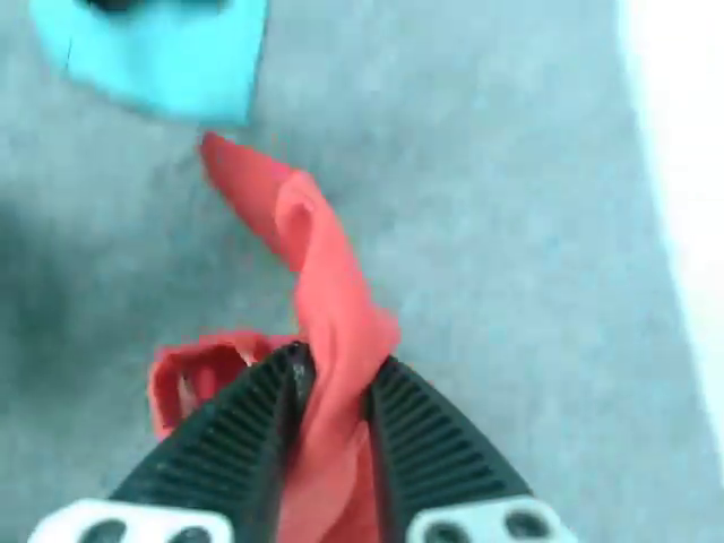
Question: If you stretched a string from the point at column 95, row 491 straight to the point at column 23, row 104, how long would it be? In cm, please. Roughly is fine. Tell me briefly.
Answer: Just about 21 centimeters.

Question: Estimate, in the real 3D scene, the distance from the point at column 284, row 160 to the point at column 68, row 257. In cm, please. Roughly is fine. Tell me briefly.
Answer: Around 13 centimeters, point to point.

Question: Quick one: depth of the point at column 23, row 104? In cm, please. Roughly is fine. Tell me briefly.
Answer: Roughly 27 centimeters.

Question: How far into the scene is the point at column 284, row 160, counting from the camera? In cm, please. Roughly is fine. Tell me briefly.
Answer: I'd say 32 centimeters.

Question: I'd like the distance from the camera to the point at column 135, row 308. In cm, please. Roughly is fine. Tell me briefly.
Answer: It's 29 centimeters away.

